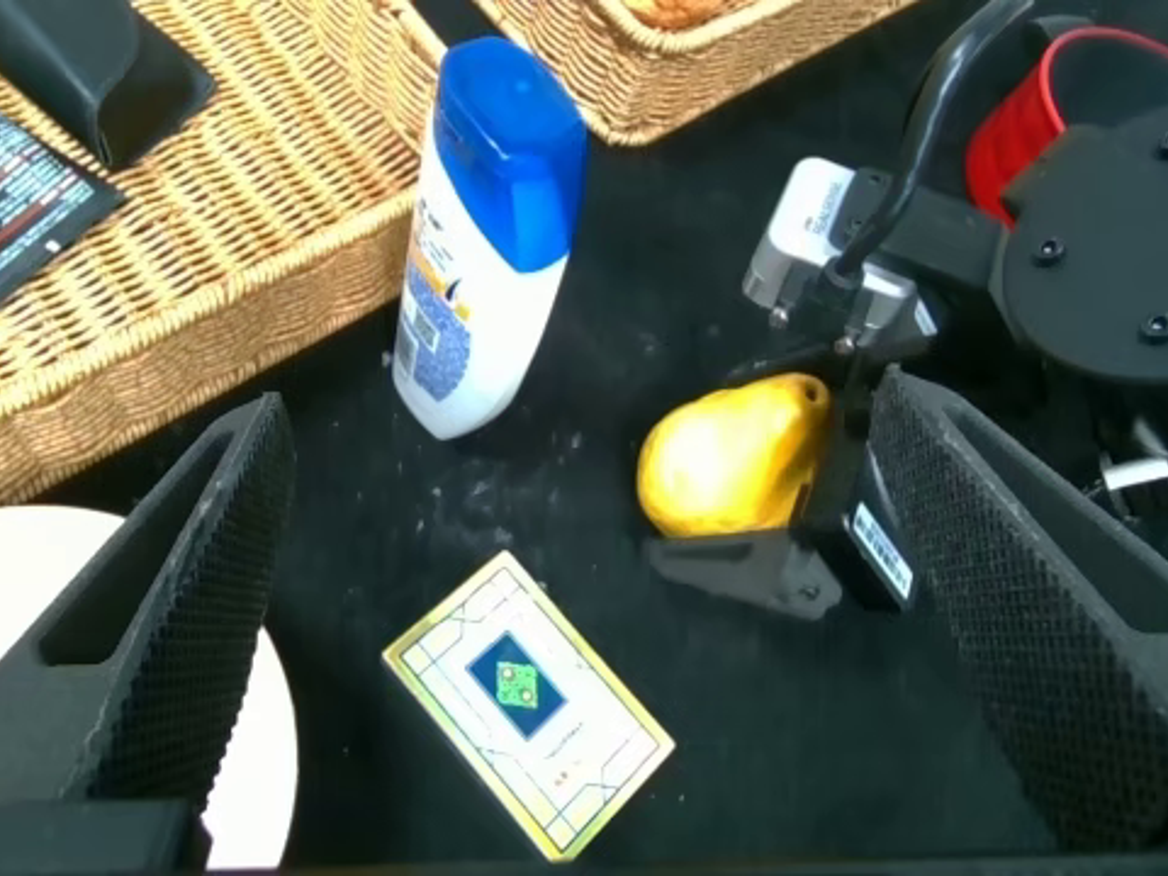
For the blue cap, the width is 38 millimeters.
A ruler laid along the blue cap would read about 60 millimeters.
In this image, the depth of the blue cap is roughly 196 millimeters.
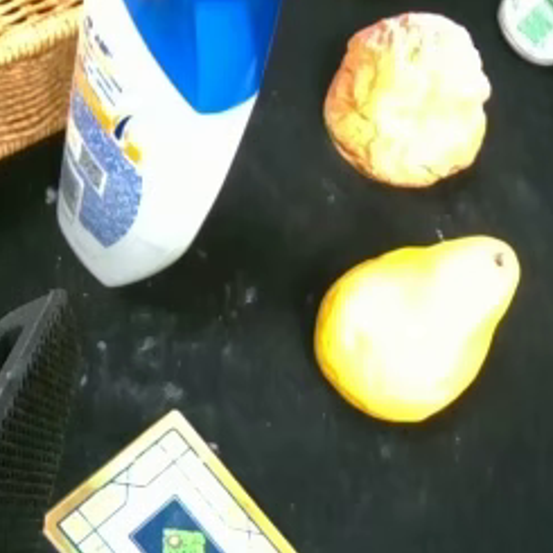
For the pear, the width is 64 millimeters.
In this image, the depth of the pear is roughly 271 millimeters.
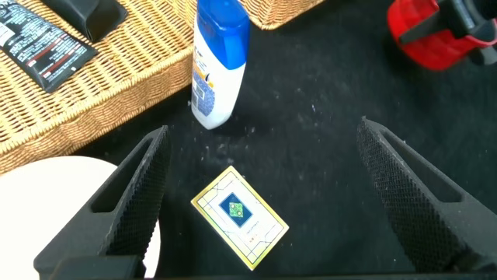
For the yellow card box, the width is 60 millimeters.
In this image, the depth of the blue-capped bottle is roughly 178 millimeters.
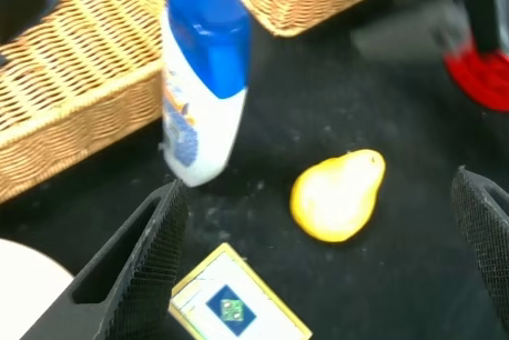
In this image, the depth of the pear is roughly 278 millimeters.
